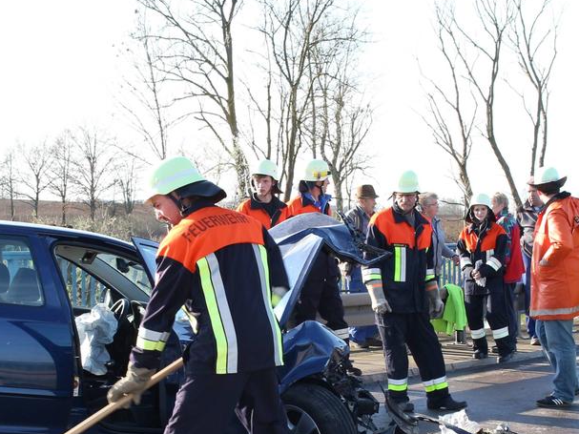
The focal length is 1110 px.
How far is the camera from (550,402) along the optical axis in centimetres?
990

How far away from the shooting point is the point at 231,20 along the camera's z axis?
101 ft

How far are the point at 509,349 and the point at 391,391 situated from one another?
173 inches

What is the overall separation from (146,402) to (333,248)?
1.84 m

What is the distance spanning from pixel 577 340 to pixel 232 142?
1722 centimetres

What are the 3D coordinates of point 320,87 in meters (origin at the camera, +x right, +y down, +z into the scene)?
(0.87, -3.64, 31.69)

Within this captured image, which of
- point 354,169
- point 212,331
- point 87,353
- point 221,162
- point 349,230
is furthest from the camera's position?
point 354,169

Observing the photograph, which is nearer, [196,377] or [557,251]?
[196,377]

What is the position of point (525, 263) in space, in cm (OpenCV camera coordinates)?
(282, 57, 1350)

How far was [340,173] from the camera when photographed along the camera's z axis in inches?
1491

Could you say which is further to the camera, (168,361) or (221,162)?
(221,162)

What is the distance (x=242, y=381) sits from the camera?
16.9 feet

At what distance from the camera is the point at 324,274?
9.92m

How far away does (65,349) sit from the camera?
623 centimetres

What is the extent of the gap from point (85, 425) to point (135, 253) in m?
1.67

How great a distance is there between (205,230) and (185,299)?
1.11 ft

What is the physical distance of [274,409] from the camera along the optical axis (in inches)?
206

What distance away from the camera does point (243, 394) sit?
531 centimetres

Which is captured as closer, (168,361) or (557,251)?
(168,361)

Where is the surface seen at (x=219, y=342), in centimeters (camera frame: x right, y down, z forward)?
(-32, 57, 504)

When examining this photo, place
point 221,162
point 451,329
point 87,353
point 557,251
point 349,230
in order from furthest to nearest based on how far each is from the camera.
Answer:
1. point 221,162
2. point 451,329
3. point 557,251
4. point 349,230
5. point 87,353

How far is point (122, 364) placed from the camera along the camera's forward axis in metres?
6.48

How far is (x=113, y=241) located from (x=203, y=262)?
1747 millimetres
